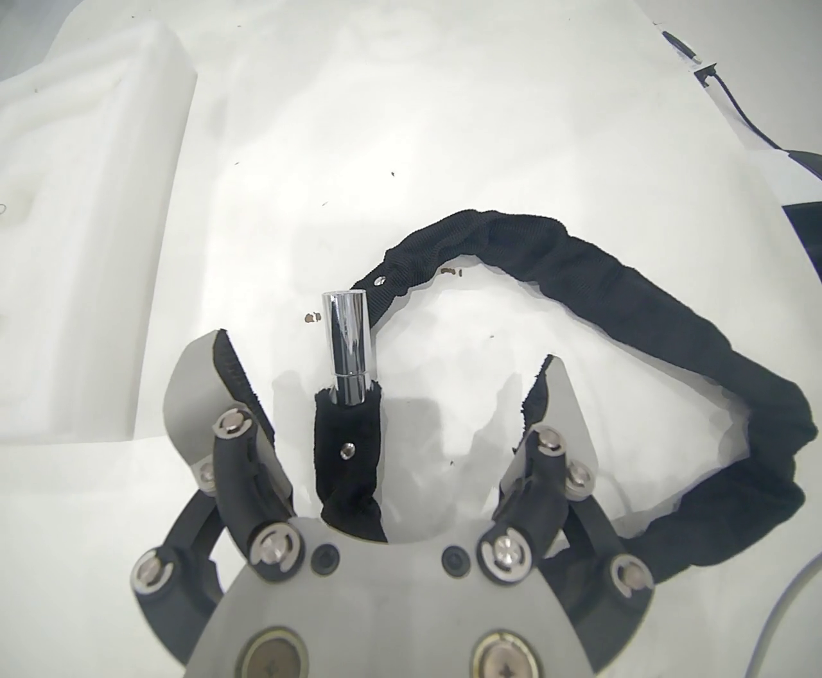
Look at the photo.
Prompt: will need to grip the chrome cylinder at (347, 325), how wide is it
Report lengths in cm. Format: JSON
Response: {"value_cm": 1.7}

